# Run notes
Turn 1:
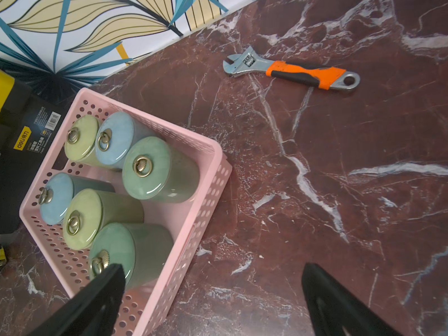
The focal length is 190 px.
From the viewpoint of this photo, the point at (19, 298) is 39.9 cm away.
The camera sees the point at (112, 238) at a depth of 23.1 cm.
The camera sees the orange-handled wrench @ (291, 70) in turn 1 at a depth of 28.1 cm.
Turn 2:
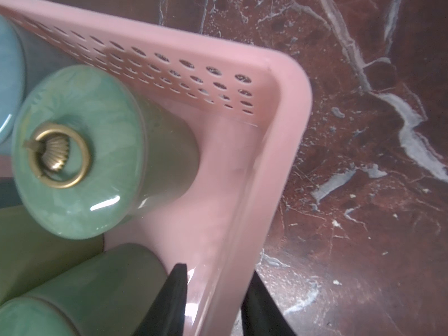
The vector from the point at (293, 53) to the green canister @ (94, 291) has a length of 20.9 cm.
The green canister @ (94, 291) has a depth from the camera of 11.3 cm.
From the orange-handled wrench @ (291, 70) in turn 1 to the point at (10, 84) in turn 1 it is 53.5 cm.
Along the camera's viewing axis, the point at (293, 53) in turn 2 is 15.0 cm out.
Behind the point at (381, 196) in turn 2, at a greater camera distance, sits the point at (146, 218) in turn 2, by 3.0 cm.
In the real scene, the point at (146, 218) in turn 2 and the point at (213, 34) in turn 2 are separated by 16.3 cm, point to point.
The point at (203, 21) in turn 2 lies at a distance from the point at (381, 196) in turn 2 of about 19.0 cm.
